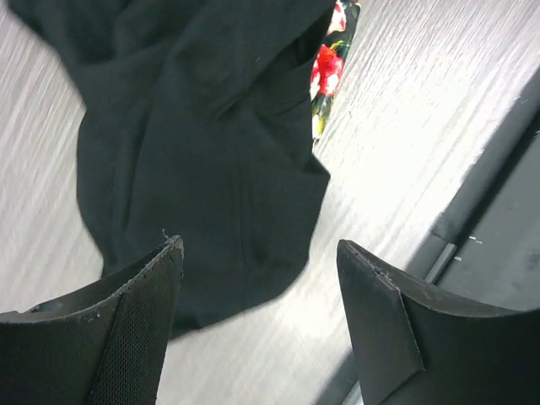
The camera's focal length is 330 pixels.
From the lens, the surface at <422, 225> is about 0.298 meters away.
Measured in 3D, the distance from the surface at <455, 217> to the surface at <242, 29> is 0.241 meters.
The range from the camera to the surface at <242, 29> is 0.240 meters.
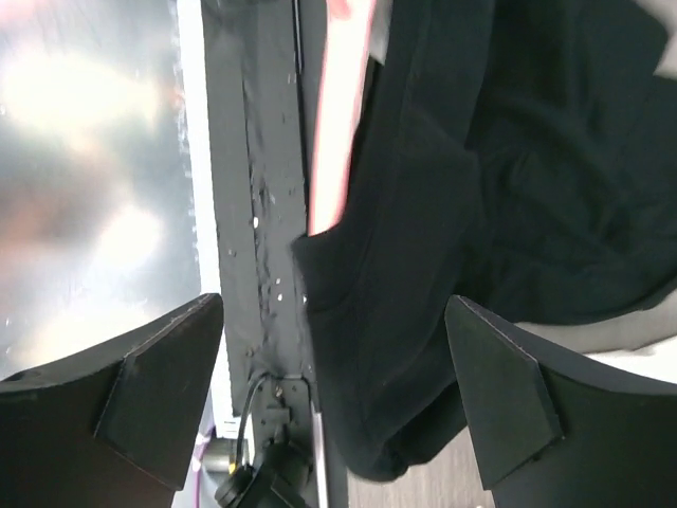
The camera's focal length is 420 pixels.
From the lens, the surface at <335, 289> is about 0.149 meters away.
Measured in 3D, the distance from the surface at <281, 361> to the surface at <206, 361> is 0.346 meters.
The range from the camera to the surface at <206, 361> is 0.133 meters.
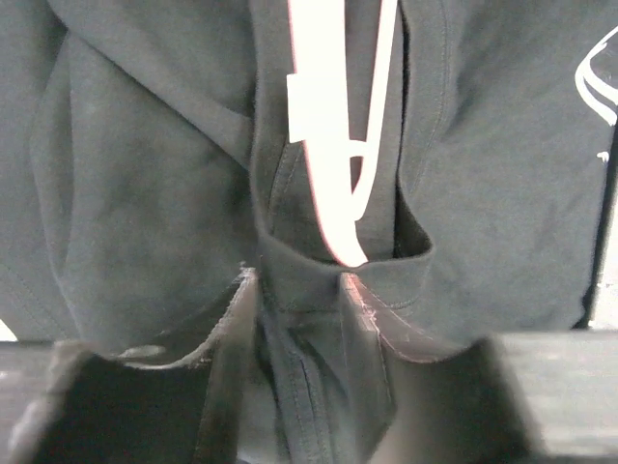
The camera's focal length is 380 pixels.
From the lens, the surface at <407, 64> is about 0.166 meters away.
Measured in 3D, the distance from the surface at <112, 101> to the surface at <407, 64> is 0.124 meters.
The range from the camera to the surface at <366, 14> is 0.155 meters.
